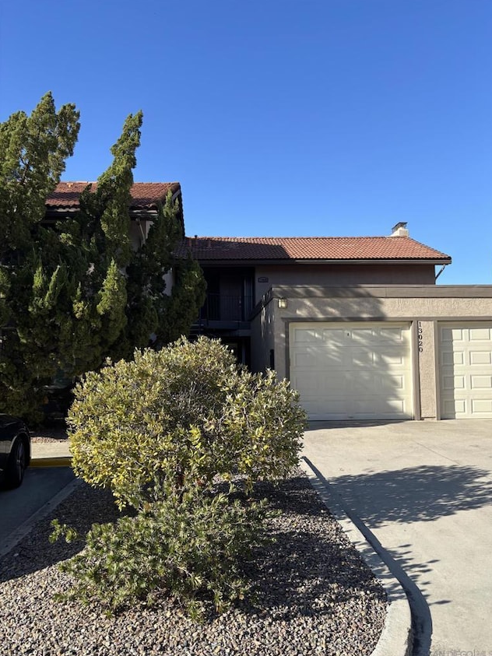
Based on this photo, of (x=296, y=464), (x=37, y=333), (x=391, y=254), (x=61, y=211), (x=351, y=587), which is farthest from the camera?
(x=391, y=254)

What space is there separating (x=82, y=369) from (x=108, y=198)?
11.9 ft

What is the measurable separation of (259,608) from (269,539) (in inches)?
17.4

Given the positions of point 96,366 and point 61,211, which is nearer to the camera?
point 96,366

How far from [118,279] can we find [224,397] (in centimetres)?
517

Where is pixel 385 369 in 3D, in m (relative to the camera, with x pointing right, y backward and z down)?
(3.41, -11.91, 1.01)

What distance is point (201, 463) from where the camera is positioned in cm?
375

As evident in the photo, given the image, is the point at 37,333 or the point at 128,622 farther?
the point at 37,333

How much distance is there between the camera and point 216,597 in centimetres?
298

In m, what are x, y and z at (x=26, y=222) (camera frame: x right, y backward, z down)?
(-4.20, -9.38, -2.03)

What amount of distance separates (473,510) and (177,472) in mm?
3221

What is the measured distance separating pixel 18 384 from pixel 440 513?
7650 millimetres

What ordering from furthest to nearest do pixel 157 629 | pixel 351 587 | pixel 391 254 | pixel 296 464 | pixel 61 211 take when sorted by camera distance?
1. pixel 391 254
2. pixel 61 211
3. pixel 296 464
4. pixel 351 587
5. pixel 157 629

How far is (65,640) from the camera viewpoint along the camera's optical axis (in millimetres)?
2799

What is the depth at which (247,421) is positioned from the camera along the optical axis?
13.4 ft

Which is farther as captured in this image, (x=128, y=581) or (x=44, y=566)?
(x=44, y=566)

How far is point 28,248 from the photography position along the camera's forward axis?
9516 millimetres

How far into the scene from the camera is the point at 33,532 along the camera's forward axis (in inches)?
188

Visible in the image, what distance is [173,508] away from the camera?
11.1 feet

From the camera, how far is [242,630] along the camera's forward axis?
2853mm

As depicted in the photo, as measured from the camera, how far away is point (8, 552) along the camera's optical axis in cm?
428

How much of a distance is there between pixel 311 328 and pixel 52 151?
22.3 ft

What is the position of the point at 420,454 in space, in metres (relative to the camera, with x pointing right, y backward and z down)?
(2.91, -8.13, 2.10)
